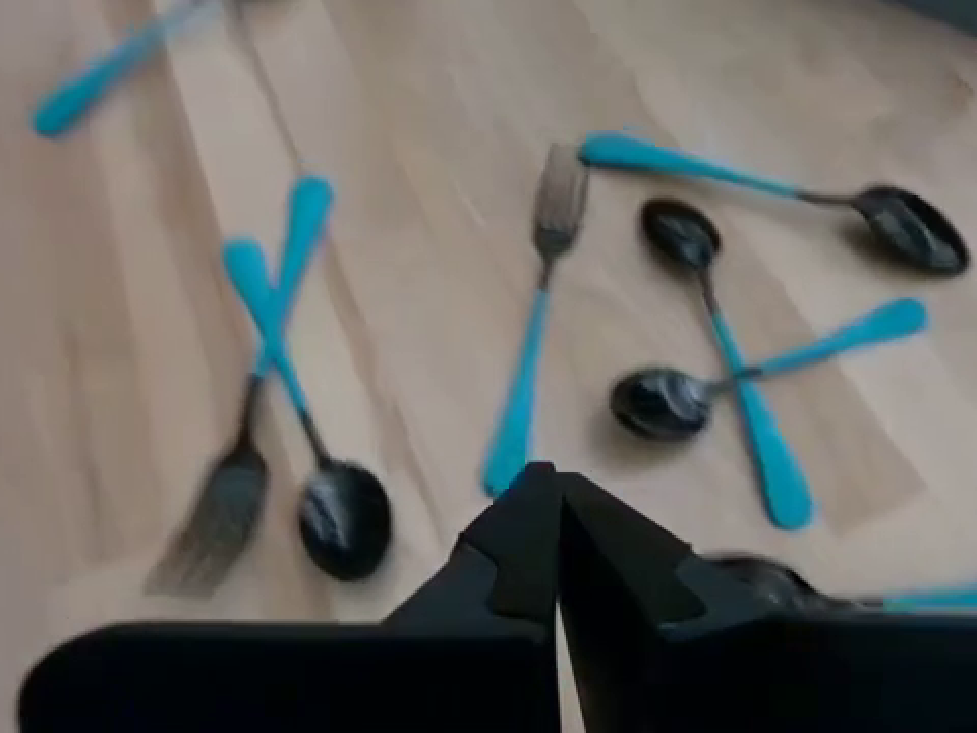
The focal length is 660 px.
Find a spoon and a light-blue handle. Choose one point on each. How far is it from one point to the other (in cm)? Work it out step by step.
Spoon: at (914, 235), depth ≈ 31.2 cm
Light-blue handle: at (513, 438), depth ≈ 26.8 cm
Gap across the image ≈ 21.3 cm
Depth gap = 31.2 − 26.8 = 4.4 cm
Straight-line distance = √(gap across the image² + depth gap²) = √(21.3² + 4.4²) = 21.7 cm
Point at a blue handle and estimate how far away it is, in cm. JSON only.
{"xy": [788, 501], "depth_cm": 25.9}
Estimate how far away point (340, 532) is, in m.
0.230
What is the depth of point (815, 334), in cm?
29.8
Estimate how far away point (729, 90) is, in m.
0.368
